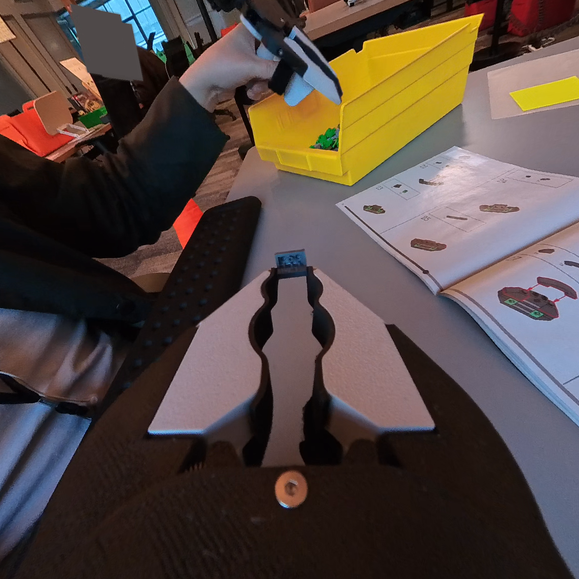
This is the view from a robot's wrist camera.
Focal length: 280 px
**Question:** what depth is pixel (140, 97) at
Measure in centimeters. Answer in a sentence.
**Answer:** The camera is 280.3 cm from pixel (140, 97).

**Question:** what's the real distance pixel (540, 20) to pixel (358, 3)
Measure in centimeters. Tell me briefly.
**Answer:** Close to 224.9 cm.

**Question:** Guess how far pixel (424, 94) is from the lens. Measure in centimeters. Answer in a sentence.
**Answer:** It's about 38.3 cm away.

